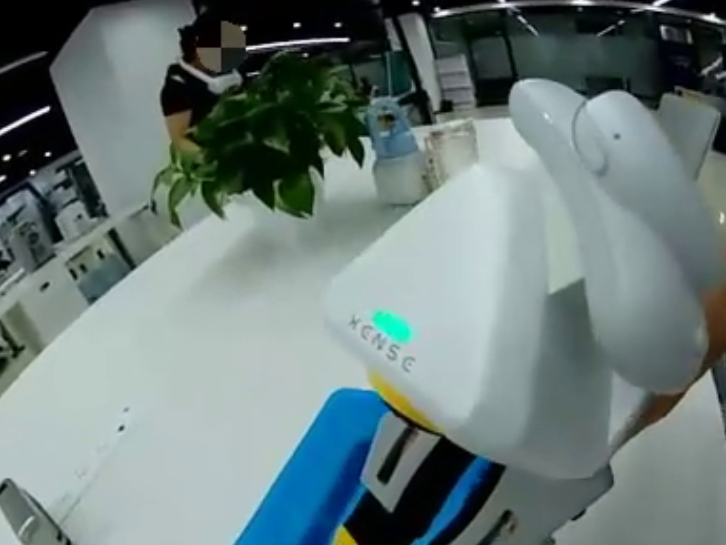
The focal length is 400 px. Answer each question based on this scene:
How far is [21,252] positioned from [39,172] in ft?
8.775

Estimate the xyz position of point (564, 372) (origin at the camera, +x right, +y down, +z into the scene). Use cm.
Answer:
(3.4, 1.5, 6.0)

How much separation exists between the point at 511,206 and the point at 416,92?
1.965m

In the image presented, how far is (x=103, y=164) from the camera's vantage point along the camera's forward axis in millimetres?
2515

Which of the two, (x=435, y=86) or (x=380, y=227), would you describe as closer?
(x=380, y=227)

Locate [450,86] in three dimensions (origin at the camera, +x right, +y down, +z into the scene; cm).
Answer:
(110.3, -241.4, 468.2)

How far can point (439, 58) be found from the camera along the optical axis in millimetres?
4576

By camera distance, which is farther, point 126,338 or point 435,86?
point 435,86

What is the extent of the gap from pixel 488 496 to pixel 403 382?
0.245 feet

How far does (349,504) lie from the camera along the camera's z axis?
240 millimetres

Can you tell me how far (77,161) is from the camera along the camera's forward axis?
4120mm

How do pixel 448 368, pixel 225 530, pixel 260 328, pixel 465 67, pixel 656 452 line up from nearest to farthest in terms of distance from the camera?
1. pixel 448 368
2. pixel 656 452
3. pixel 225 530
4. pixel 260 328
5. pixel 465 67

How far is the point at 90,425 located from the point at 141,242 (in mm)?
3067

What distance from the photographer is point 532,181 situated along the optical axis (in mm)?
69

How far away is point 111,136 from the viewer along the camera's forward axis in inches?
93.09

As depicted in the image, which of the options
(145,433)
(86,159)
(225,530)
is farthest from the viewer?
(86,159)

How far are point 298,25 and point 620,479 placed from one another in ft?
17.874

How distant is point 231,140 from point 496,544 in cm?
61.3

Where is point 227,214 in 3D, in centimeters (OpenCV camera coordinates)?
(-37.3, -17.4, 108.0)

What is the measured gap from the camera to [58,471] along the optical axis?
0.339 metres

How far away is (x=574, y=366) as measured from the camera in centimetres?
6.1

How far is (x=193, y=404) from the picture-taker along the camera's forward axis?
1.272 ft
